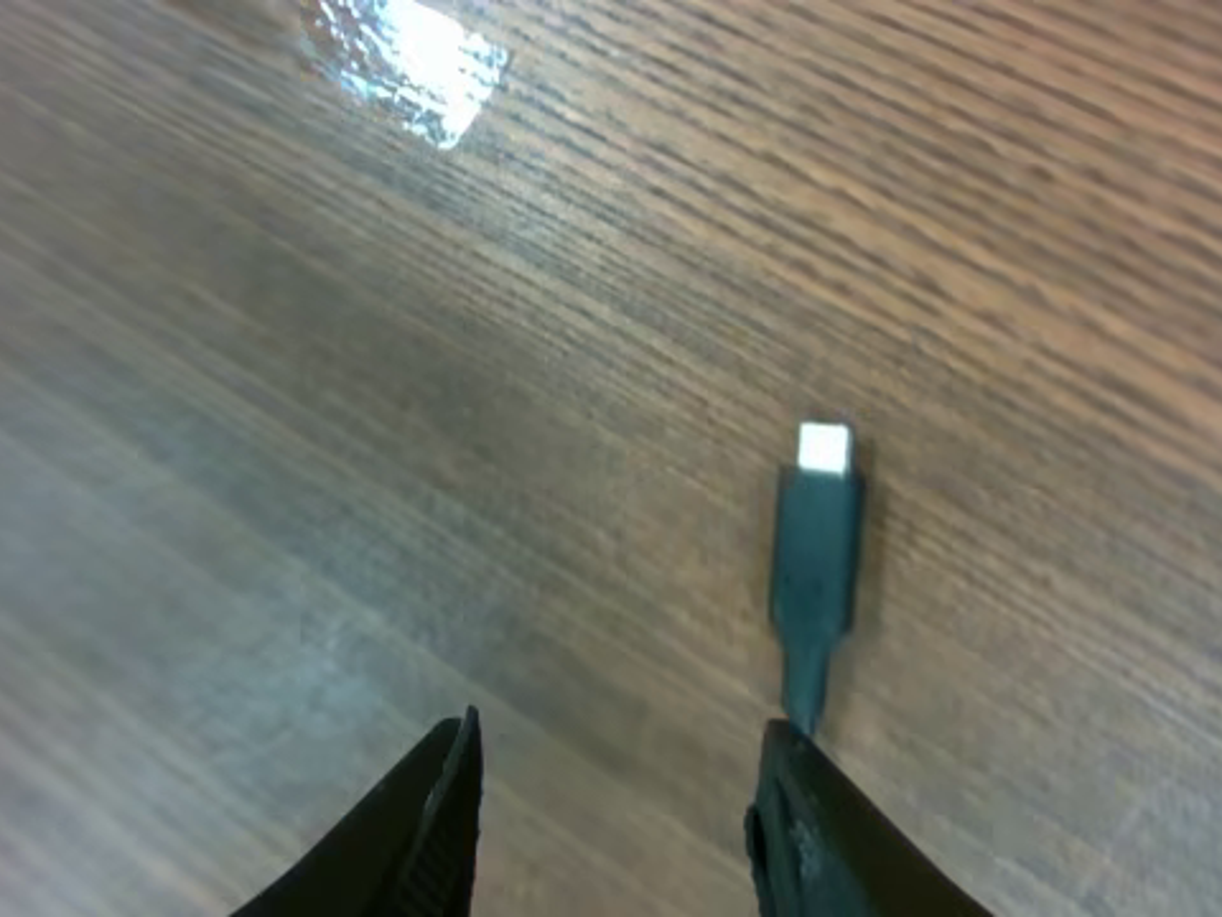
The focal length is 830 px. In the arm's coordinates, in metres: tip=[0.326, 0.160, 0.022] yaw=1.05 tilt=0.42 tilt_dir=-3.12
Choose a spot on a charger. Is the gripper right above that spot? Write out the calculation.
Charger: pixel (815, 551)
Where the gripper would land: (668, 665)
Gap right in the picture ≈ 0.021 m
Gap up in the picture ≈ 0.019 m
Picture right, in the arm's axes = (cos(yaw), sin(yaw)) = (cos(1.05), sin(1.05)) = (0.498, 0.867)
Picture up, in the arm's axes = (-sin(yaw), cos(yaw)) = (-0.867, 0.498)
Move = gap right × picture right + gap up × picture up = 0.021 × (0.498, 0.867) + 0.019 × (-0.867, 0.498) = (-0.006, 0.028) m
New position = tip + move = (0.326, 0.160) + (-0.006, 0.028) = (0.320, 0.188) m
Distance to move = √((-0.006)² + 0.028²) = 0.029 m
Lined up (within 0.02 m)? 0.029 ≥ 0.02, so no
